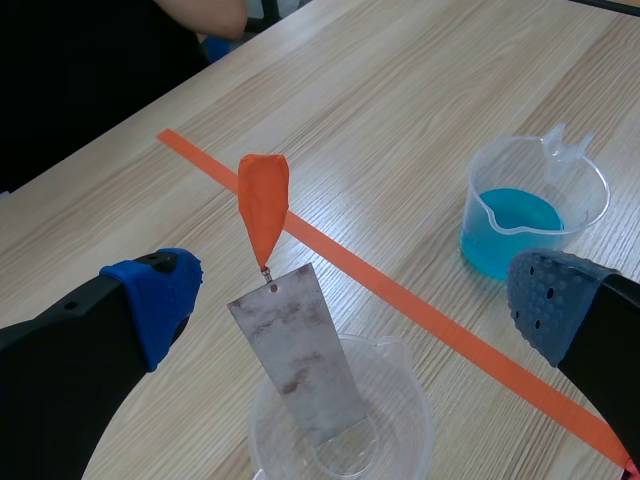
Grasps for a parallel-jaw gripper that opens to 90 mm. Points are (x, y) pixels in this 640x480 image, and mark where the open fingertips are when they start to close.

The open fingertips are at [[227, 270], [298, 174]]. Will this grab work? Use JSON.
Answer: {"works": true}

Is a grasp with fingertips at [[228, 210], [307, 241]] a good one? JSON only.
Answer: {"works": true}

